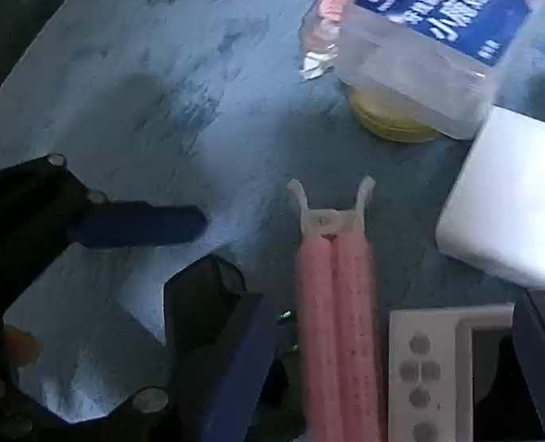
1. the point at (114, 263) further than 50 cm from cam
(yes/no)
No.
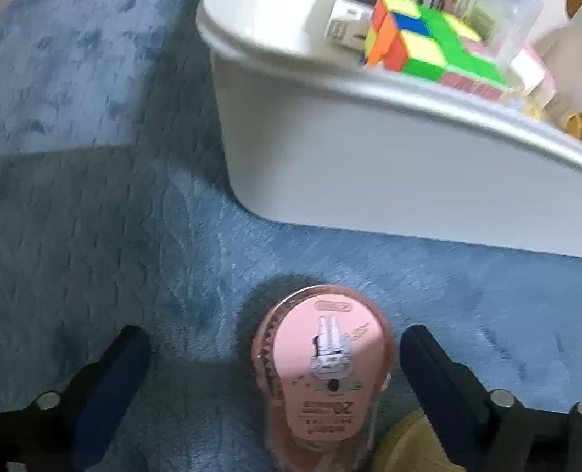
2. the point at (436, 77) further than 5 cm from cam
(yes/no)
Yes.
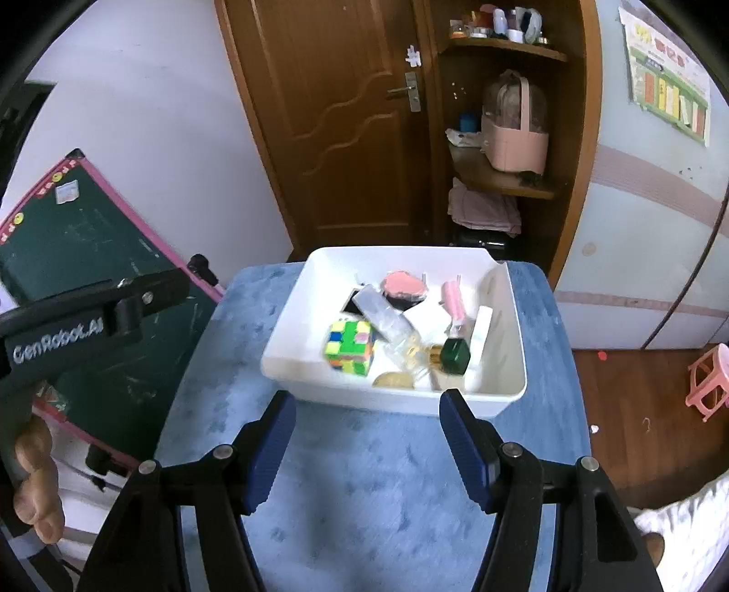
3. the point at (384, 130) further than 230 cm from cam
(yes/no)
No.
